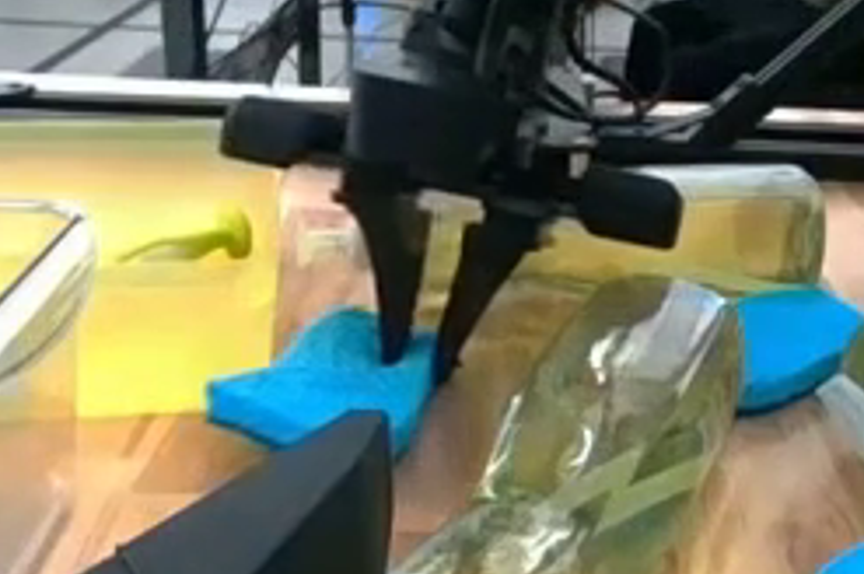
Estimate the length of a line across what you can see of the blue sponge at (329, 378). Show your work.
Physical size ≈ 7.2 cm
Edge pixels: (250, 374), (432, 384)
Size in pixels = √((432 - 250)² + (384 - 374)²) = 182 px
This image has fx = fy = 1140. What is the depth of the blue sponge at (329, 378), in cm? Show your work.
Depth = focal length × physical size / size in pixels = 1140 × 7.2 / 182 = 45.1 cm
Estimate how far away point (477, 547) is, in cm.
31.7
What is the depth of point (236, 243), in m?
0.610
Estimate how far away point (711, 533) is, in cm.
42.8
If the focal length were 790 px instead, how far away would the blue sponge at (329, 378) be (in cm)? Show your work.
Depth = focal length × physical size / size in pixels = 790 × 7.2 / 182 = 31.3 cm
